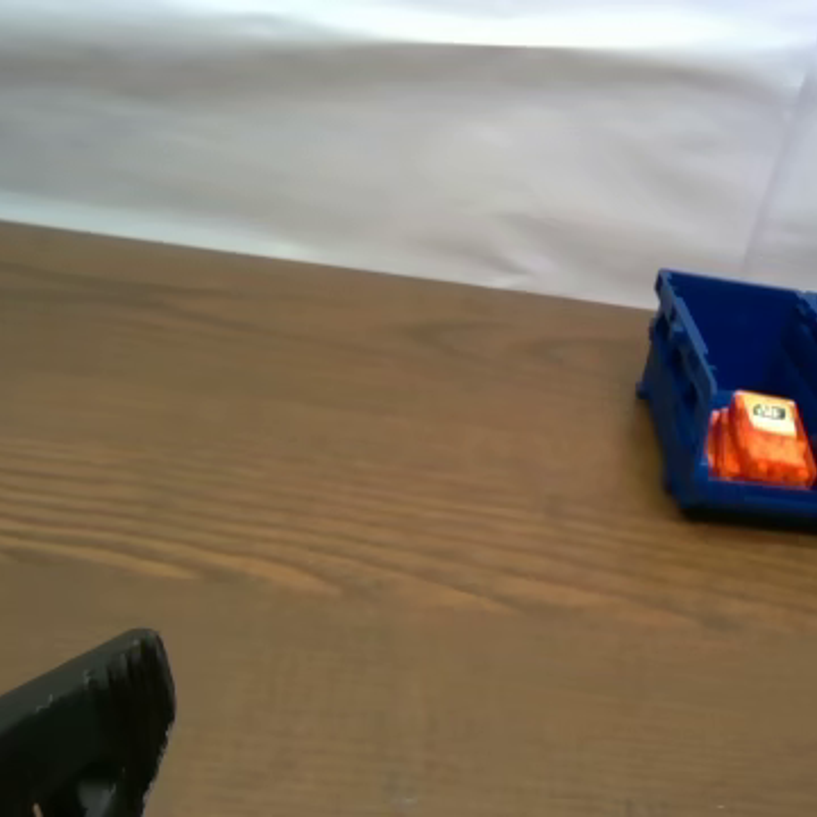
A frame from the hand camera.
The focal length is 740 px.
gripper approach distance the blue three-compartment tray at (745, 348):
0.402 m
the orange candy at (756, 445) along-axis distance ahead of gripper:
0.274 m
the orange candy at (756, 445) lateral offset from jaws:
0.111 m to the right
